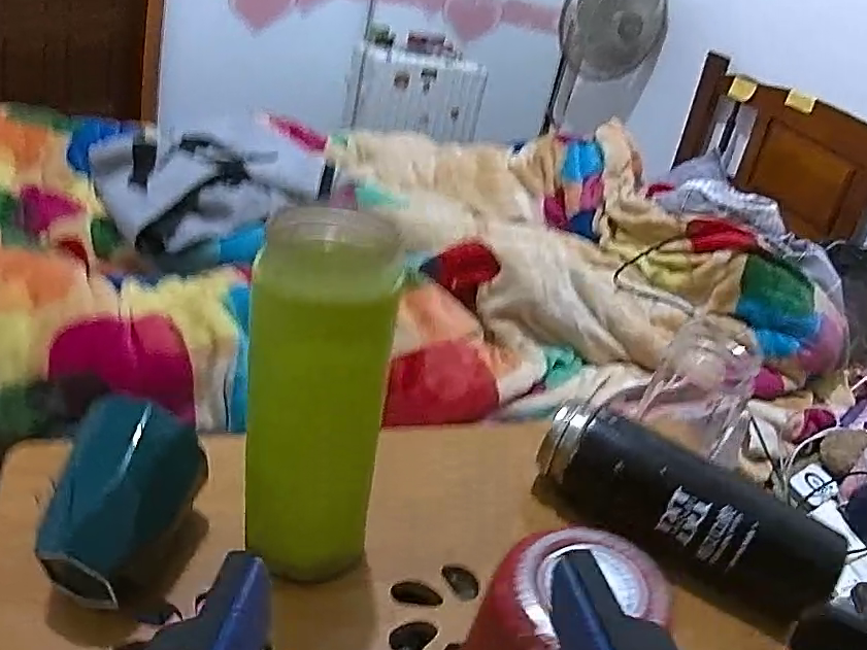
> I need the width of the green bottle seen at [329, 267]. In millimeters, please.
About 58 millimeters
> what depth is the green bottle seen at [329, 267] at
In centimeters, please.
About 23 centimeters
